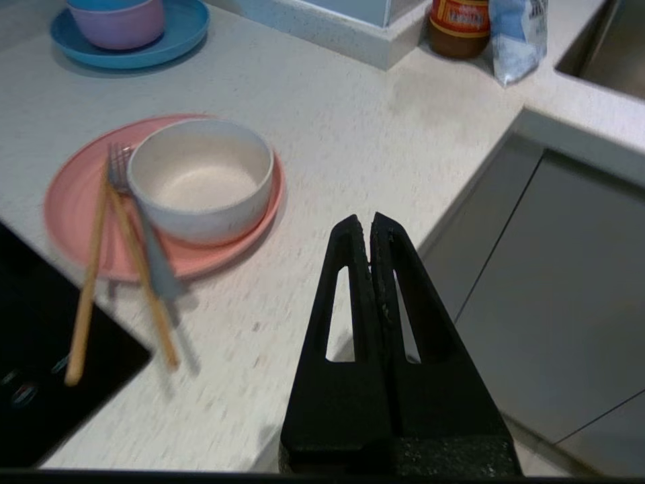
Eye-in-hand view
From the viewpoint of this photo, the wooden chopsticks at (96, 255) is 31.8 cm away.
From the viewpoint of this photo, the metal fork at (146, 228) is 34.5 cm away.
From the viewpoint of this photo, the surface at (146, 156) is 36.3 cm away.
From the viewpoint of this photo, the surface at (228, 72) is 53.1 cm away.
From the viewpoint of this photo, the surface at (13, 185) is 40.7 cm away.
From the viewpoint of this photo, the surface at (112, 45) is 52.5 cm away.
